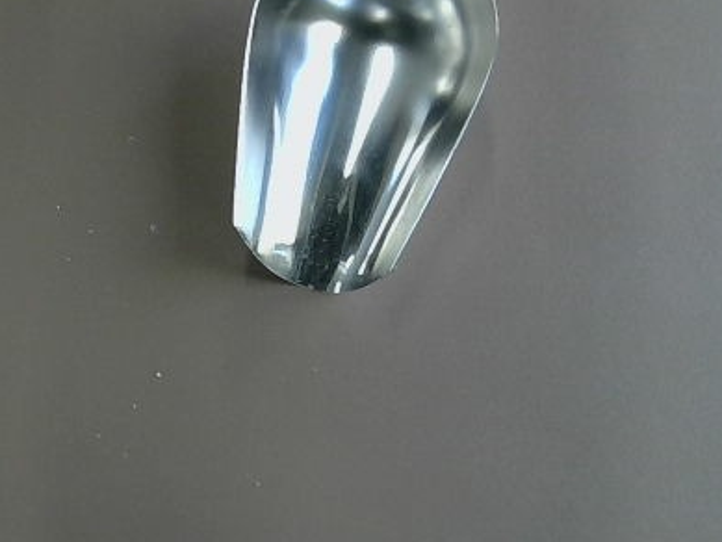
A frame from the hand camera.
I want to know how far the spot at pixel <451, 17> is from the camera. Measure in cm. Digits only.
34.9

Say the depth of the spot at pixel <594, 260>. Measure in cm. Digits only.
35.9

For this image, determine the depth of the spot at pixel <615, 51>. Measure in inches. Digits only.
14.9

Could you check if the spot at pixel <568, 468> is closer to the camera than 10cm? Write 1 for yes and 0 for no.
0

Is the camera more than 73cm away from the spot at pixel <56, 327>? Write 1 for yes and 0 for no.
0

